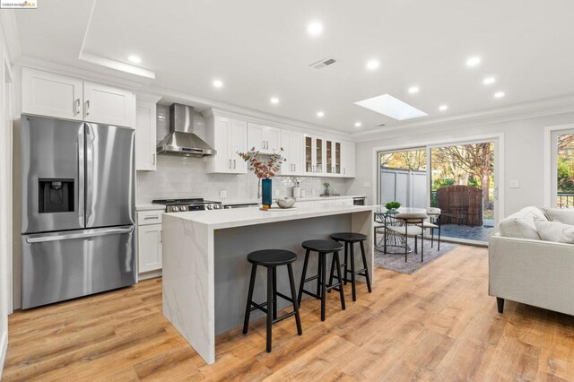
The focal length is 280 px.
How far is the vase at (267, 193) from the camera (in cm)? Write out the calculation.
Edges: (266, 177), (266, 208)
Real size ≈ 29.6 cm
Size in the image = 208 − 177 = 31 px
Depth = focal length × real size ÷ size in the image = 280 × 29.6 ÷ 31 = 267.4 cm
